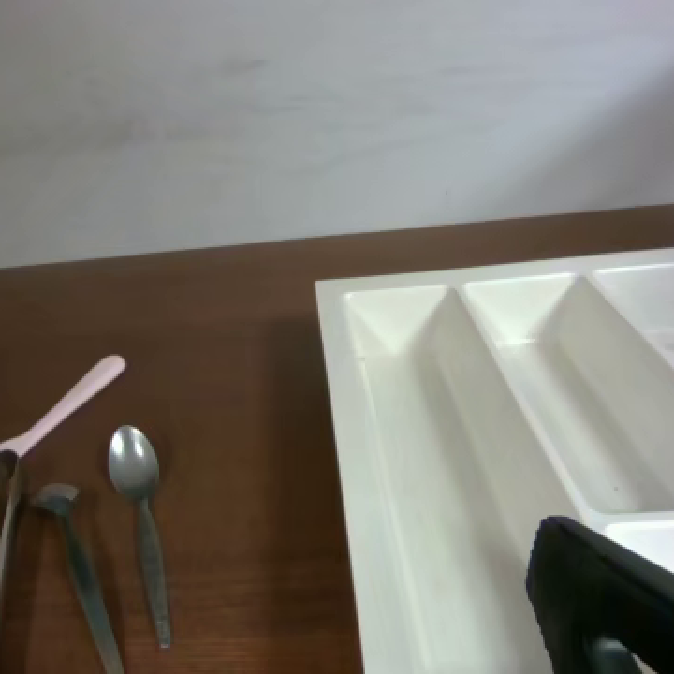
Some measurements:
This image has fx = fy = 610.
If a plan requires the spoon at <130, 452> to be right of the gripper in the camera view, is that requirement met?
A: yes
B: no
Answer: B
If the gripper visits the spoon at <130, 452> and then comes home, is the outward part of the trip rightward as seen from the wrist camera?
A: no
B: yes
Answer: A
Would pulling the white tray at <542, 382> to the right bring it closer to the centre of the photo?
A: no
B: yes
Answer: A
